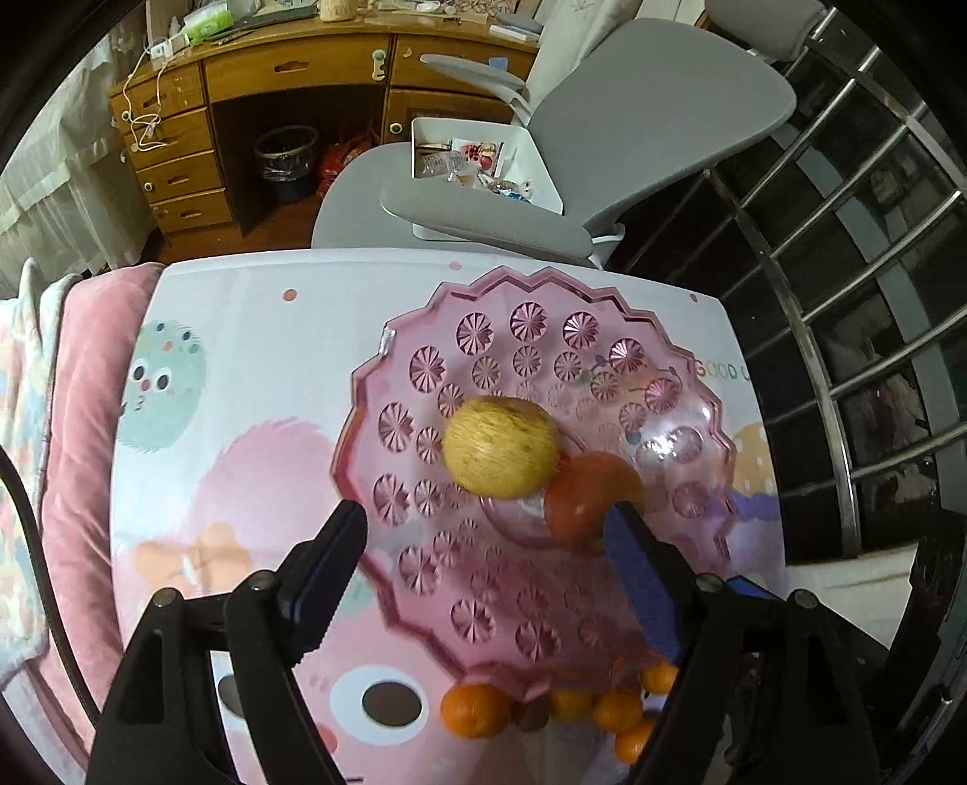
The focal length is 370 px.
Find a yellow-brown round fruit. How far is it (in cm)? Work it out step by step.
Position in the image: (498, 442)
Edges: (442, 444), (557, 451)
Size in the image = √((557 − 442)² + (451 − 444)²) = 115 px
Physical size ≈ 6.7 cm
Depth = focal length × physical size ÷ size in the image = 370 × 6.7 ÷ 115 = 21.6 cm
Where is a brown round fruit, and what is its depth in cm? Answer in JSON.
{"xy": [589, 483], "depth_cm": 21.9}
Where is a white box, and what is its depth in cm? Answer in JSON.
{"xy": [428, 129], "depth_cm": 59.9}
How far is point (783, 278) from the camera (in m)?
0.40
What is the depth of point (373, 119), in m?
0.94
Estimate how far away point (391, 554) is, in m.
0.18
